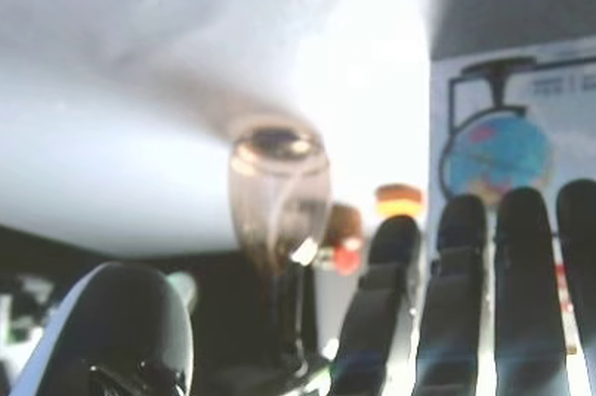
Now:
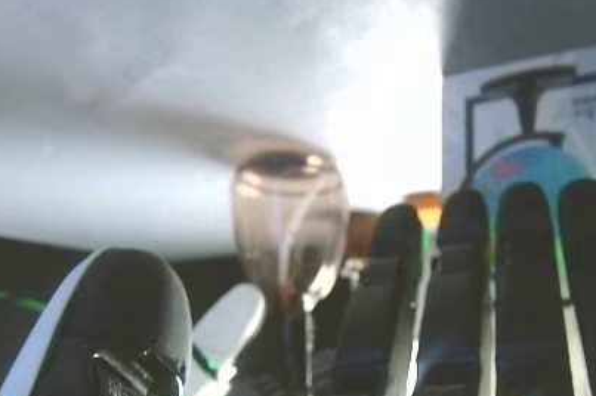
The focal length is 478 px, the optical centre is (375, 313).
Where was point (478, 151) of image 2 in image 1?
[458, 119]
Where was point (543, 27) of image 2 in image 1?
[512, 22]
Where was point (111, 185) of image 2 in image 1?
[106, 160]
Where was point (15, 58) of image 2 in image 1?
[63, 9]
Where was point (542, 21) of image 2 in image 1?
[511, 17]
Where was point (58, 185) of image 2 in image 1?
[53, 157]
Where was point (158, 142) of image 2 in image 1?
[168, 112]
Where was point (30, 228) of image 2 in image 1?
[4, 211]
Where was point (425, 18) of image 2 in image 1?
[422, 5]
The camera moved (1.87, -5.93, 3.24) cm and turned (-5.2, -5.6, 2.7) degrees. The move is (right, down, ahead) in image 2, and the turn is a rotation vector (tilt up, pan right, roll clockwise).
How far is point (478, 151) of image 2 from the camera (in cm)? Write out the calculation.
Same point in image 1: (458, 119)
Lens distortion: small
With the camera's turn undone = (458, 119) rotated by (5.2, 5.6, -2.7) degrees = (501, 56)
Parallax in y = 56 - 151 = -95 px
Pixels from centre = 56 - 313 = -257 px
Depth = (focal length * move down - pixels from centre * move ahead) / parallax = (478 * (-5.93) - (-257) * 3.24) / (-95) = (-2834.54 - (-832.68)) / (-95) = -2001.86 / (-95) = 21.1 cm
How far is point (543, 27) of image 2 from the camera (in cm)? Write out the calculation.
Same point in image 1: (512, 22)
Lens distortion: small
With the camera's turn undone = (512, 22) rotated by (5.2, 5.6, -2.7) degrees = (558, -61)
Parallax in y = -61 - 27 = -88 px
Pixels from centre = -61 - 313 = -374 px
Depth = (focal length * move down - pixels from centre * move ahead) / parallax = (478 * (-5.93) - (-374) * 3.24) / (-88) = (-2834.54 - (-1211.76)) / (-88) = -1622.78 / (-88) = 18.4 cm
